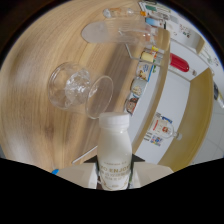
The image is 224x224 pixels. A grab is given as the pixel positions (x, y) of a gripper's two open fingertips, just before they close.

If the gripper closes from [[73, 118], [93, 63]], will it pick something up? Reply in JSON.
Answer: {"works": true}

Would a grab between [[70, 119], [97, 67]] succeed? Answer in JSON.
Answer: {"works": true}

